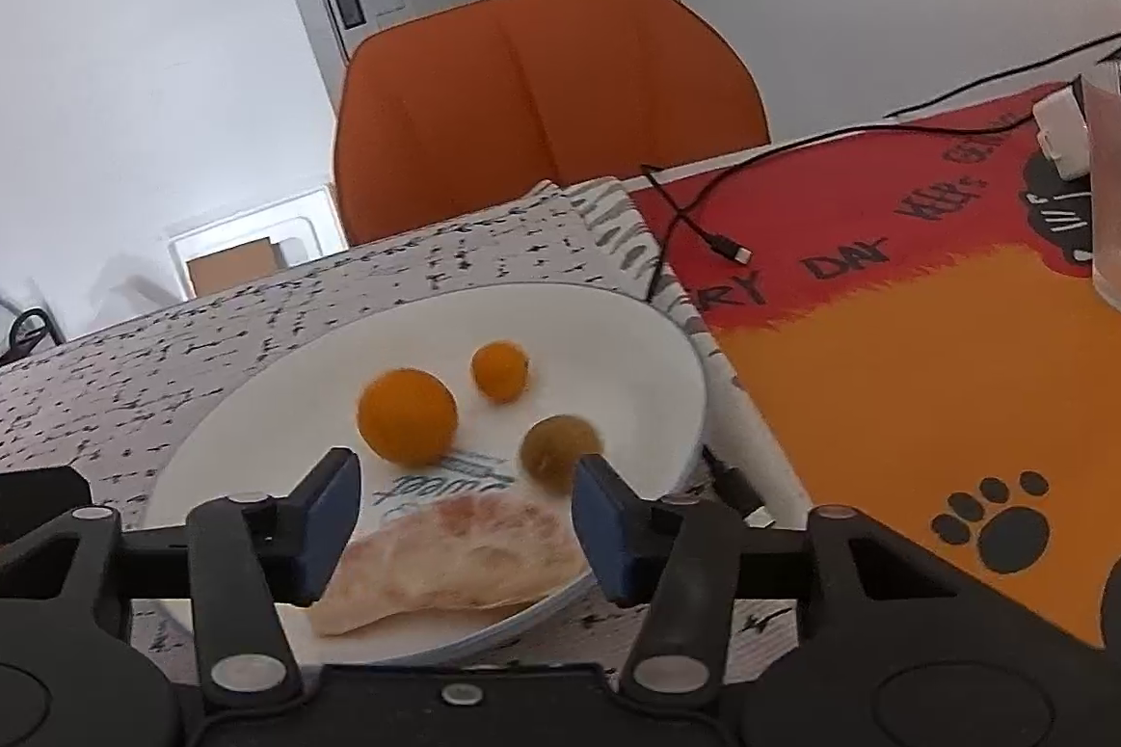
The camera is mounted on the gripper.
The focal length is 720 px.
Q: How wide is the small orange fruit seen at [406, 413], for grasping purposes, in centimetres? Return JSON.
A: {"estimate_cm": 3.8}
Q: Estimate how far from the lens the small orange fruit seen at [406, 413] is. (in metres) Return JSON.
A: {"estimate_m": 0.266}
